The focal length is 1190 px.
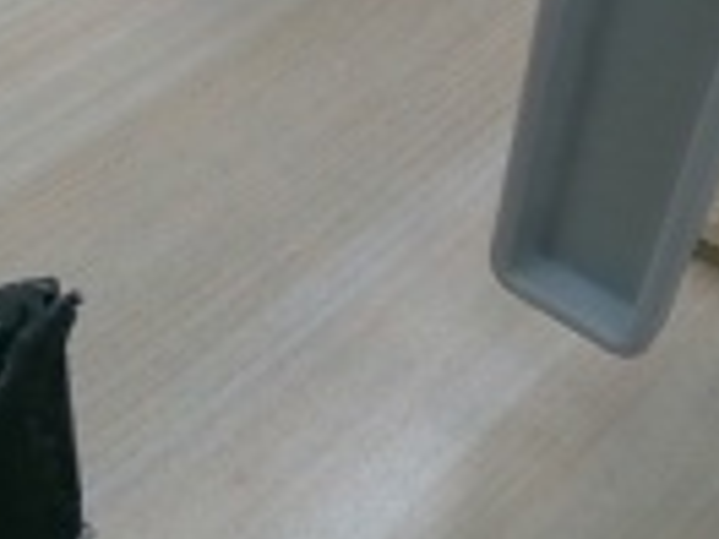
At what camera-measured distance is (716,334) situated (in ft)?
0.55

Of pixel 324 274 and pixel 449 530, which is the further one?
pixel 324 274

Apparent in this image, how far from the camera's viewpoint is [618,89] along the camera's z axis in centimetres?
12.0

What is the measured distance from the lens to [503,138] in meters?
0.19

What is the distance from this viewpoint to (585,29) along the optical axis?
0.388 ft

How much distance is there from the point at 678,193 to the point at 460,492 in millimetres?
51

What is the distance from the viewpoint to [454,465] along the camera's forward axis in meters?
0.15

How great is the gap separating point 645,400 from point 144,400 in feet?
0.22

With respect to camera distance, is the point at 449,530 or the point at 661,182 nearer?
the point at 661,182

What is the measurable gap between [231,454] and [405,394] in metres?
0.03

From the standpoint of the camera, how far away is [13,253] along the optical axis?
17.5cm

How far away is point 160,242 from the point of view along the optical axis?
17.7 centimetres

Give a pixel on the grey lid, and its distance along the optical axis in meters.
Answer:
(672, 13), 0.112 meters

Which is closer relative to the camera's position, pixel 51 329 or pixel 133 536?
pixel 51 329

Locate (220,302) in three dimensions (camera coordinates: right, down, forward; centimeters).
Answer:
(-1.9, 0.5, 17.0)

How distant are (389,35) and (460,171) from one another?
0.112ft

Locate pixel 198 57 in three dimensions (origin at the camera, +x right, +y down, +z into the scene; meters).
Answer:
(-0.027, -0.036, 0.202)

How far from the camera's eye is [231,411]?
159mm
